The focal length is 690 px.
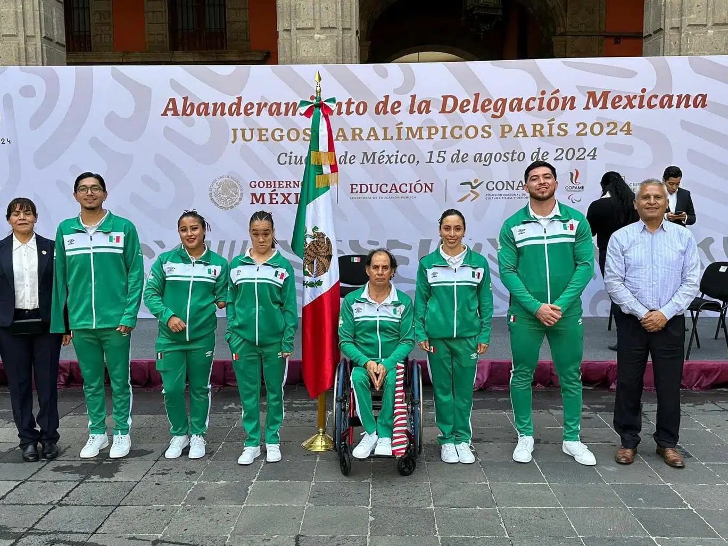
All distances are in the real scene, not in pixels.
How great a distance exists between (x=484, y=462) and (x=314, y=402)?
5.71ft

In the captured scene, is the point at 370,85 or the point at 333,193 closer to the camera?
the point at 333,193

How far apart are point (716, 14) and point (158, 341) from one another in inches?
295

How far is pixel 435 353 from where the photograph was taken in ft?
13.9

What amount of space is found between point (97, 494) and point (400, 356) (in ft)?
6.08

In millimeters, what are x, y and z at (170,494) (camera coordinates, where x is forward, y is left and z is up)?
(3831, 1068, -1219)

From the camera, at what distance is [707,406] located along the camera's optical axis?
5.38 m

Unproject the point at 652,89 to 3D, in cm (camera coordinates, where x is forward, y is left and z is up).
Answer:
(701, -292, 186)

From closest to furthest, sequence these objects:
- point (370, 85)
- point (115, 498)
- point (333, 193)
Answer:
point (115, 498), point (333, 193), point (370, 85)

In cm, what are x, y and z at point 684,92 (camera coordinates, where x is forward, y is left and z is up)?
(699, -322, 181)

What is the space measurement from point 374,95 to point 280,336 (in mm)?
3681

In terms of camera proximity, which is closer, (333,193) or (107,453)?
(107,453)

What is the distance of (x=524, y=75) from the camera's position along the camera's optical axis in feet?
23.1

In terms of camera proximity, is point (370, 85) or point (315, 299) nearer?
point (315, 299)

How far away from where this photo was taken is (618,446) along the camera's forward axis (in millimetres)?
4524

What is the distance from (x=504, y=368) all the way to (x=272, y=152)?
3.26m

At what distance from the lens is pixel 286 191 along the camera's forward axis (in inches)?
287

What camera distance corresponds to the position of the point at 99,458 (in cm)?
437

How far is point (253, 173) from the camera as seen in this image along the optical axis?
23.8 feet

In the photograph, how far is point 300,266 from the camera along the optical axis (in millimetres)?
7452

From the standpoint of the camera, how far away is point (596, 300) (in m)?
7.57

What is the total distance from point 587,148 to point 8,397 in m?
5.90

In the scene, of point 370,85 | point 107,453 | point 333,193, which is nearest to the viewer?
point 107,453
